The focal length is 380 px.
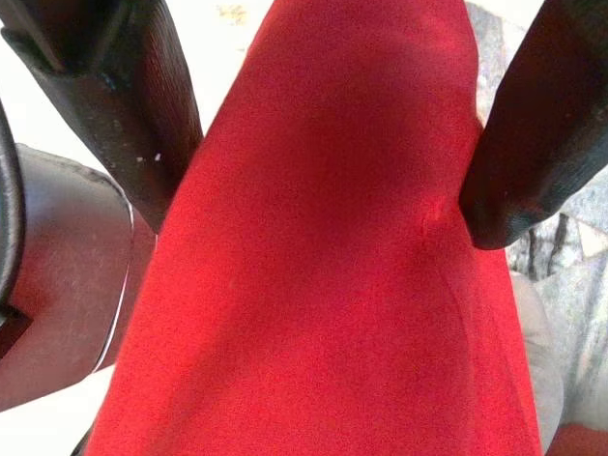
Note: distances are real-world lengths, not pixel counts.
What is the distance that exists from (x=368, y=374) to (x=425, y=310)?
1.5cm

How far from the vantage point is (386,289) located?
0.068 metres

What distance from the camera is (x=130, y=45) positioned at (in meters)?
0.053

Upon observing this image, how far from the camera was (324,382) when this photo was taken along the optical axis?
62 millimetres

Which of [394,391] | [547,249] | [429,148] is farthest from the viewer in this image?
[547,249]

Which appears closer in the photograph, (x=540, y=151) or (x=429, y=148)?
(x=540, y=151)

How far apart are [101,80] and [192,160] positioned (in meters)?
0.023

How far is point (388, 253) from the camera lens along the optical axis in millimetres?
70

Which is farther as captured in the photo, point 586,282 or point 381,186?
point 586,282

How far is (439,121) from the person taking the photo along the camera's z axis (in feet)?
0.286

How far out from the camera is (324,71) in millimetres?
77

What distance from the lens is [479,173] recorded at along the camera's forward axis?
7.5 centimetres

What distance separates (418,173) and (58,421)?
79.0 cm

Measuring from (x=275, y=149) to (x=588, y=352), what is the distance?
838 millimetres

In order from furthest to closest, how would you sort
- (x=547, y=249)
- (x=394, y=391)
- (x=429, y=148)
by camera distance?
(x=547, y=249)
(x=429, y=148)
(x=394, y=391)

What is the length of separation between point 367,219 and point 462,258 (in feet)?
0.078

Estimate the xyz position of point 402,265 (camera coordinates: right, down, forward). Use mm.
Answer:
(18, 7, 70)

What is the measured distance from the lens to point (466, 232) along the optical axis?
8.2cm

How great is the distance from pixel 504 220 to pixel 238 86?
60 millimetres

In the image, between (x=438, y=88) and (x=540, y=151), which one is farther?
(x=438, y=88)

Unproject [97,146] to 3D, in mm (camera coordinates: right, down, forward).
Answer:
(-33, -13, 60)

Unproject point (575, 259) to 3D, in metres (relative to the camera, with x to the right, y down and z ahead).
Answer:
(0.491, 0.057, 0.680)

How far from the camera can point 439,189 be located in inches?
3.12
